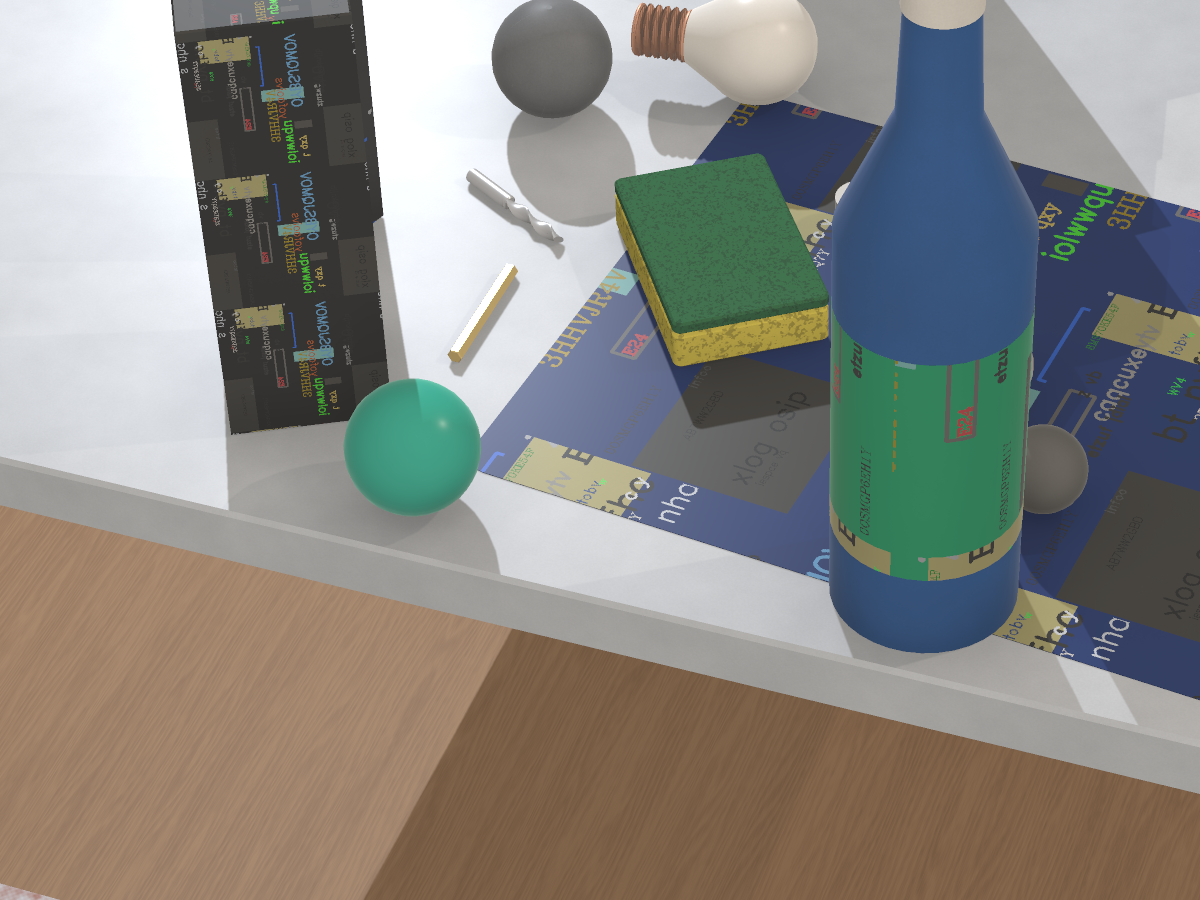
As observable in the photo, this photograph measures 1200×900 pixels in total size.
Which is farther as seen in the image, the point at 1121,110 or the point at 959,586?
the point at 1121,110

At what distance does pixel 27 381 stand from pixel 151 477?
0.09m

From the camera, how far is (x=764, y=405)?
151.9 centimetres

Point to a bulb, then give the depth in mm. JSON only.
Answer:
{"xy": [734, 45], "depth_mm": 1641}

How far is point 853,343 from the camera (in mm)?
1318

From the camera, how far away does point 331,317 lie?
4.862 feet

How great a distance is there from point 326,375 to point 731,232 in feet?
0.64

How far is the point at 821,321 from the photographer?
1.54 meters

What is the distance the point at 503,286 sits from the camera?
1.58 metres

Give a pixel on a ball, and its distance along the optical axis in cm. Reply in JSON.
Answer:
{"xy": [412, 447], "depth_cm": 143.7}

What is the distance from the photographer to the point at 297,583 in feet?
8.70

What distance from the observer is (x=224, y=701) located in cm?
256.2

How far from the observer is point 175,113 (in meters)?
1.69

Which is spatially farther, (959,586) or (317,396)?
(317,396)

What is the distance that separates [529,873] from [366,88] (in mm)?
968

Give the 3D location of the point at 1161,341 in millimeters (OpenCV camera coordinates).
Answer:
(243, -47, 1540)

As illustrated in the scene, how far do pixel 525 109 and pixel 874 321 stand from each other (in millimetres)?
398

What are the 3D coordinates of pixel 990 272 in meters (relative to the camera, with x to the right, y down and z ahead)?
(0.141, -0.064, 1.283)

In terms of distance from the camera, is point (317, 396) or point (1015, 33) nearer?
point (317, 396)
